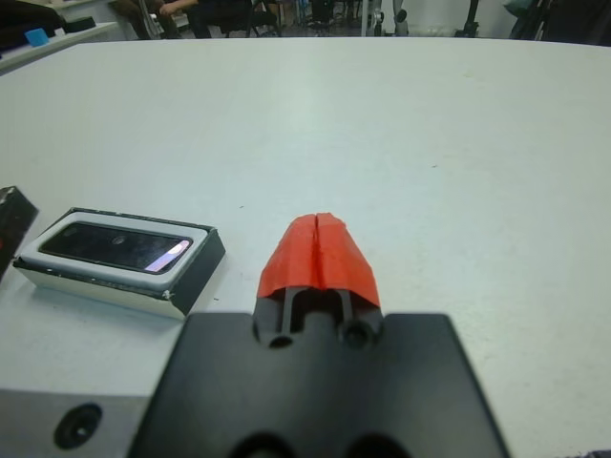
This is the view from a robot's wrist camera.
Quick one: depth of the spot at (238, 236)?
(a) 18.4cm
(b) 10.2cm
a
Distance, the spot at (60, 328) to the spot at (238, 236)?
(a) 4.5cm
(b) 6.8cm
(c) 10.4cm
c
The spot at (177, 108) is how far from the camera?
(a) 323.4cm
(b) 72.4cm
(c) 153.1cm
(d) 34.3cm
d
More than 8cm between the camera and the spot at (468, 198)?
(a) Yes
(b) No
a
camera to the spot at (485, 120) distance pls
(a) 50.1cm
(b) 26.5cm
b
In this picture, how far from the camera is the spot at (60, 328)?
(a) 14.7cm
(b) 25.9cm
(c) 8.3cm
a
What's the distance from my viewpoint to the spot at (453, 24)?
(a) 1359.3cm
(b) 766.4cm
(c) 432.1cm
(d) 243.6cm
d
